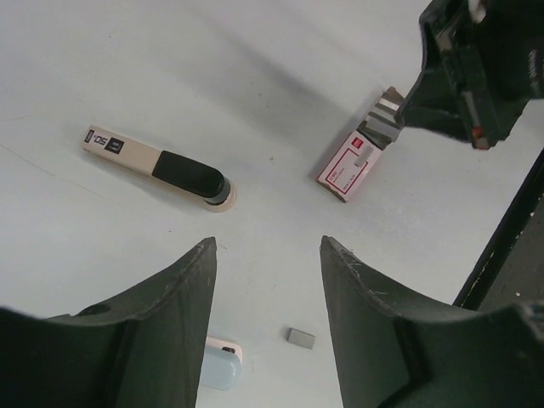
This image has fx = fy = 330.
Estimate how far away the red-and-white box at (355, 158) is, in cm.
35.1
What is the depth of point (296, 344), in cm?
33.5
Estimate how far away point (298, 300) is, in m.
0.341
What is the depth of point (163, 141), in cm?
34.8
